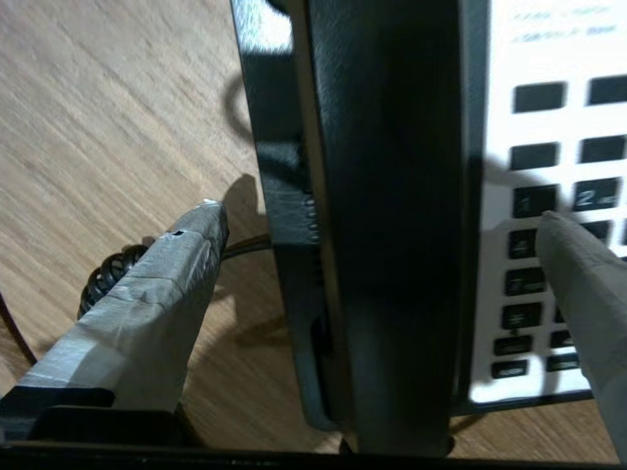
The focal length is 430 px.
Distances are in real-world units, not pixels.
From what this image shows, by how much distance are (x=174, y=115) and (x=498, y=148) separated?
12.3 centimetres

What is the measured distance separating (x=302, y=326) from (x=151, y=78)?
0.112m

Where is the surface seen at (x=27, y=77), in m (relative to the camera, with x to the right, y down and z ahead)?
(-0.111, -0.061, 0.173)

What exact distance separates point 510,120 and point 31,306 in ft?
0.720

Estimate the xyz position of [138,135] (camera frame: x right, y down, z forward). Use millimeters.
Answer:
(-71, -41, 179)

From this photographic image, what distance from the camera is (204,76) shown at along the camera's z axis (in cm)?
16.8

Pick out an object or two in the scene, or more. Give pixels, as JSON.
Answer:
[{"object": "phone handset", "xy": [391, 215]}]

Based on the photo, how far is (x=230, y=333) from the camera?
0.200m

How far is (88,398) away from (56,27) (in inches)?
6.39

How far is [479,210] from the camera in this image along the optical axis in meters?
0.137

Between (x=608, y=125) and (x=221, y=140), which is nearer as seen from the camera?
(x=608, y=125)

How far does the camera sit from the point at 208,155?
17.9cm

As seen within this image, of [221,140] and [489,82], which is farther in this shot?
[221,140]

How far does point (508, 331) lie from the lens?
157mm

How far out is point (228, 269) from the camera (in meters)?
0.190

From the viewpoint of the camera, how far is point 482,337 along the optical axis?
15.7cm

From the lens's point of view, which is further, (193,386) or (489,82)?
(193,386)

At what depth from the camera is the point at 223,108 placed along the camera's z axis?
6.78 inches
